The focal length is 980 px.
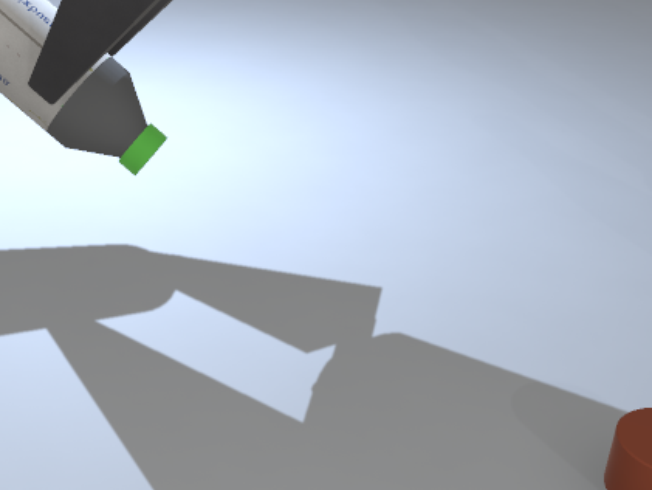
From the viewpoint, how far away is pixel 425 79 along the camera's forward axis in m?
0.958

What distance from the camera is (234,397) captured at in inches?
18.29

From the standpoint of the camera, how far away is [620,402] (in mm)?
485

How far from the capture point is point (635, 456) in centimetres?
40.3

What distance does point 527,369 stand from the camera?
50.5 cm

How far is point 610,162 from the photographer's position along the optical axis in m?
0.786

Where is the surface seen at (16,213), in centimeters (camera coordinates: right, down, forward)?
(-20.3, -2.1, 63.1)

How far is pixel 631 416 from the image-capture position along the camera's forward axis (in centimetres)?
42.8

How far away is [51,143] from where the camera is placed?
2.448ft

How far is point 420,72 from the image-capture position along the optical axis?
3.220 ft

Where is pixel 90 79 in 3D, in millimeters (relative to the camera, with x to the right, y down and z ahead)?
(-132, -92, 543)

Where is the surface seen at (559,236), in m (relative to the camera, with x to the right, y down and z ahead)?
(0.153, -0.005, 0.654)
